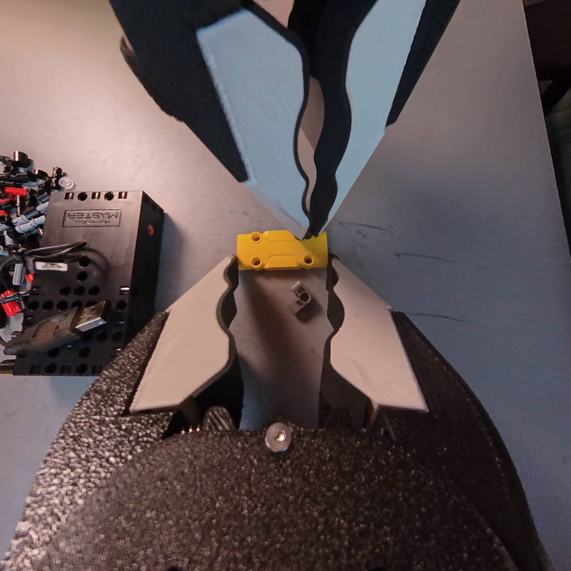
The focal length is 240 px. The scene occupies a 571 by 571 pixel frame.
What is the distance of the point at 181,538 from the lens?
0.039 m

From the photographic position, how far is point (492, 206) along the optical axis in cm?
15.8

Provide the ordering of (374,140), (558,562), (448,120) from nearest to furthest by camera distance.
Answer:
(374,140) → (558,562) → (448,120)

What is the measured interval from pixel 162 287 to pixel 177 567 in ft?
0.462

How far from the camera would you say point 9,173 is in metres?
0.171

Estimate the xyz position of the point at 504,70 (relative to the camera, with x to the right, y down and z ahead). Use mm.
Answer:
(162, -159, 177)

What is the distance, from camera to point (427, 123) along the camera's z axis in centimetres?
17.2

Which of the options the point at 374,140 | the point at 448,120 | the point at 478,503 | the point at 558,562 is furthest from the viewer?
the point at 448,120

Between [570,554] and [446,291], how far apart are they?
140mm

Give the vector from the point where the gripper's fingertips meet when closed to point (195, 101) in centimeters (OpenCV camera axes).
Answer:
(-2.3, -3.3, -9.1)

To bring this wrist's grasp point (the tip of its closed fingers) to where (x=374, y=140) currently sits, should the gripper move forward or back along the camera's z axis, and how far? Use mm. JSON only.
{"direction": "back", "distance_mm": 57}

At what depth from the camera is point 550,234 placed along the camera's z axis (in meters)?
0.152

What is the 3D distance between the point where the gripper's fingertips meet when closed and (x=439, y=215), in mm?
106

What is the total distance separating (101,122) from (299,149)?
152 millimetres

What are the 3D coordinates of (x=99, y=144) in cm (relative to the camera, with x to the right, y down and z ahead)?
(-13.9, -10.5, 17.8)

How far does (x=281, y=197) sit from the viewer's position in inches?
3.94

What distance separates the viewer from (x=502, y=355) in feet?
0.457

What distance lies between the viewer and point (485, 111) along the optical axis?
0.172m

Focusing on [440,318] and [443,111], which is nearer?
[440,318]

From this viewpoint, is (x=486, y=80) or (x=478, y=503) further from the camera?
(x=486, y=80)

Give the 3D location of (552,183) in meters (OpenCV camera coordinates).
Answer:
(0.177, -0.068, 0.159)

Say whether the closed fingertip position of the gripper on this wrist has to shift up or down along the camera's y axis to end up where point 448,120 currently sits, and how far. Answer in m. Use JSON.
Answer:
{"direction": "up", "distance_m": 0.104}

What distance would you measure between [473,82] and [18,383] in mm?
368

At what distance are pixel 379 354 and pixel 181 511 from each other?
2.42 inches

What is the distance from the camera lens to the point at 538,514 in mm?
123

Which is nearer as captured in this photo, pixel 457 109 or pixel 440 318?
pixel 440 318

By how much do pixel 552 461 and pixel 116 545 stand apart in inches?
7.79
